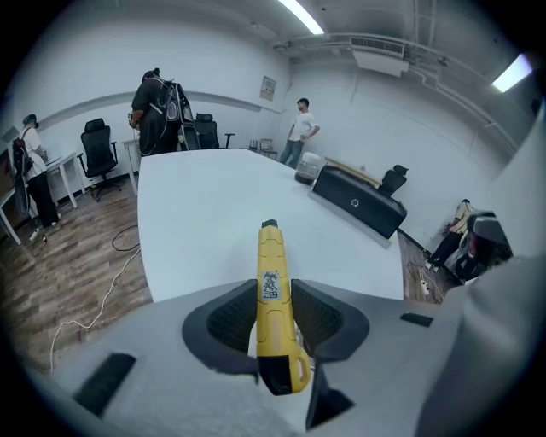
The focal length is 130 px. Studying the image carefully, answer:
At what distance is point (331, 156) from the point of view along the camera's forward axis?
8.724 feet

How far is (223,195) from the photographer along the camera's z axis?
0.880 feet

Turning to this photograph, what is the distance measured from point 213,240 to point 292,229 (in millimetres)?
131

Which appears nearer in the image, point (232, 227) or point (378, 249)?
point (232, 227)

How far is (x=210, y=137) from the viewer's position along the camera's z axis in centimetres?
205.3

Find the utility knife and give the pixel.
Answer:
[275, 311]

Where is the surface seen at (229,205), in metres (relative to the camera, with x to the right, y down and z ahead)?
(-0.085, -0.024, 0.241)

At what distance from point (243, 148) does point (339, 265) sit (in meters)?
3.556

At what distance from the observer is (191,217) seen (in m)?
0.191

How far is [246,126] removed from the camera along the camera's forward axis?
2.743 metres

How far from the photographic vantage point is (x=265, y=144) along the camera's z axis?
120.21 inches

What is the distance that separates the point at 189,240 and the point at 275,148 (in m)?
3.820

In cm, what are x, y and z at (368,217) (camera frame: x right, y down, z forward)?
(23.6, -0.1, 27.5)

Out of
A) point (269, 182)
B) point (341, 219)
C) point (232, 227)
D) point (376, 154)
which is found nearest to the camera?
point (232, 227)

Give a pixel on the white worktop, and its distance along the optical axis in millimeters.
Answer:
(197, 213), 200 millimeters

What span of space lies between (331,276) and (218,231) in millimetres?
174

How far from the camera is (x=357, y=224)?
28.7 cm

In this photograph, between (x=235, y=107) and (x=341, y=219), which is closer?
(x=341, y=219)

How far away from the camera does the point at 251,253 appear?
0.165m
